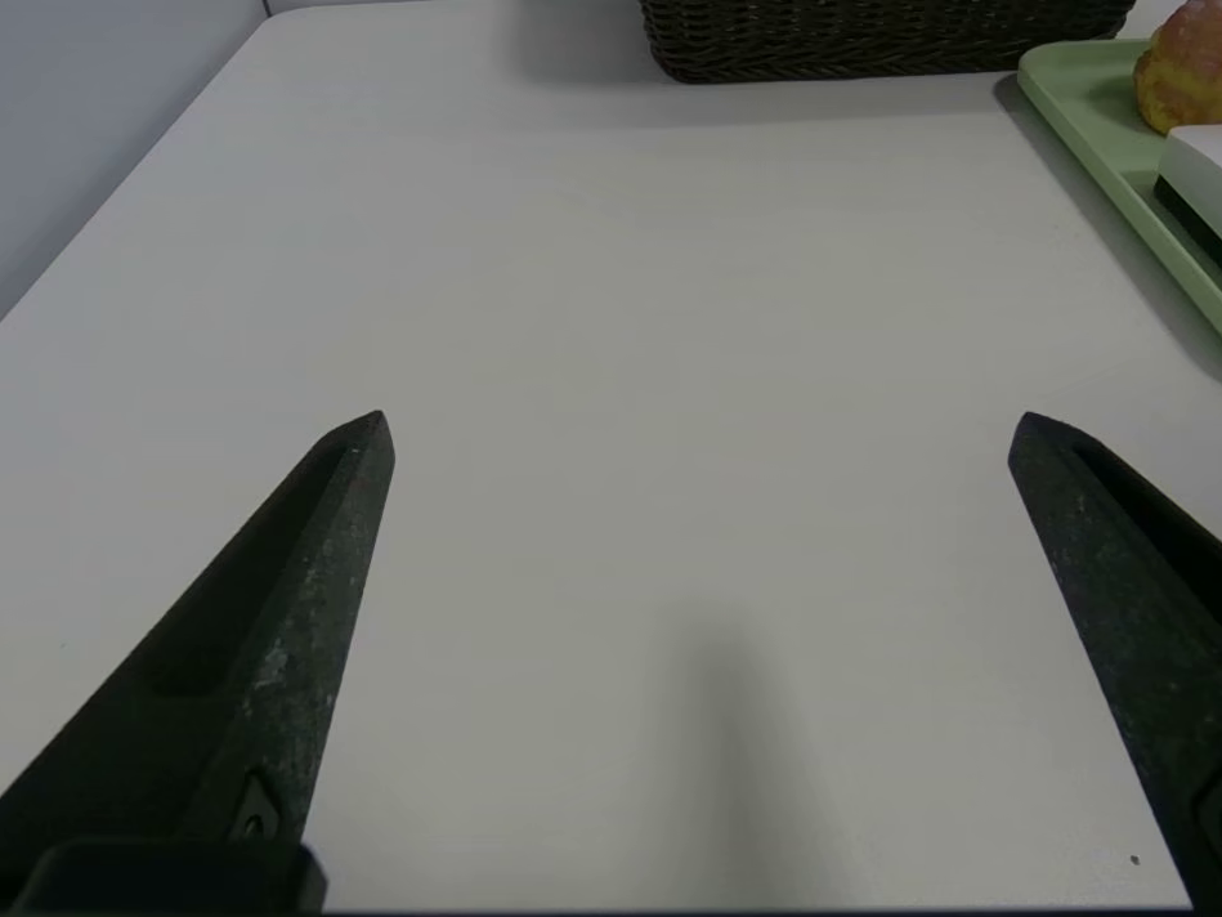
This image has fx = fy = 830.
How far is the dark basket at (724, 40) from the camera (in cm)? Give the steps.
Physical size: about 19.8 cm
Edges: (650, 41), (1051, 41)
Size in the image = 1051 - 650 = 401 px
Distance from the camera = focal length * physical size / size in the image = 830 * 19.8 / 401 = 41.0 cm
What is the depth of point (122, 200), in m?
0.372
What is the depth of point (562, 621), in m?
0.207
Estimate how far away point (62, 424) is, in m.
0.269
